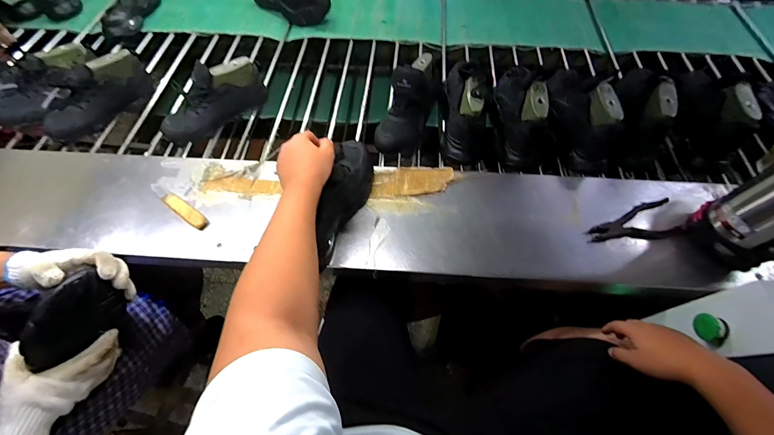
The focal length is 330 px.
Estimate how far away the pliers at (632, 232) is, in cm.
64.3
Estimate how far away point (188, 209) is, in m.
0.657
